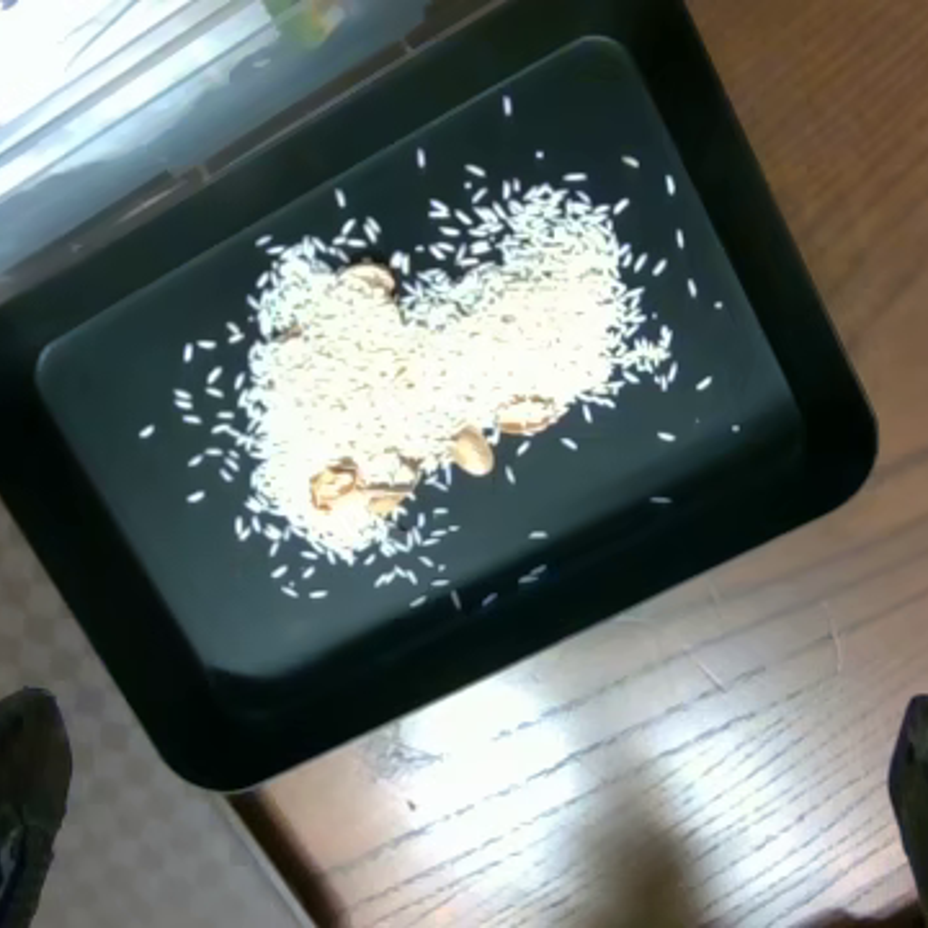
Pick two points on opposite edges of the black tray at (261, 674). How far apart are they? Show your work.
Physical size ~ 27.5 cm
Edge pixels: (43, 556), (771, 208)
Apparent size = sqrt((771 - 43)**2 + (556 - 208)**2) = 807 px
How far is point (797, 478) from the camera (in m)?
0.299
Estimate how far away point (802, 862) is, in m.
0.338
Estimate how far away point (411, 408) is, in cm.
30.8
